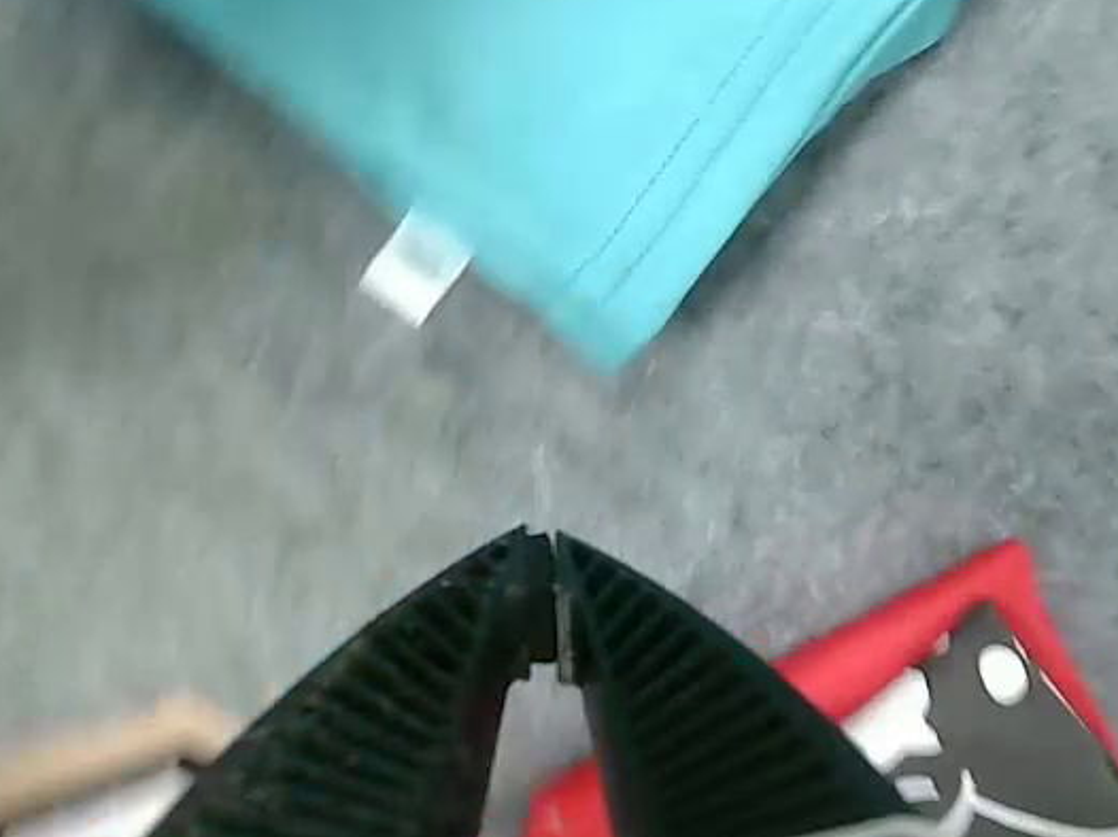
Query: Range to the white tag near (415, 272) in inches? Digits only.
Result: 8.0
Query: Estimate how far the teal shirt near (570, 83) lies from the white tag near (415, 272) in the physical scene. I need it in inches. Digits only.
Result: 2.0
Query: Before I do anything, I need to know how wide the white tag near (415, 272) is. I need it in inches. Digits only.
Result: 0.6
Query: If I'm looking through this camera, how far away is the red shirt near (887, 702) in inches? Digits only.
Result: 8.5
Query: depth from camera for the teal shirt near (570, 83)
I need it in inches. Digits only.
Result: 7.6
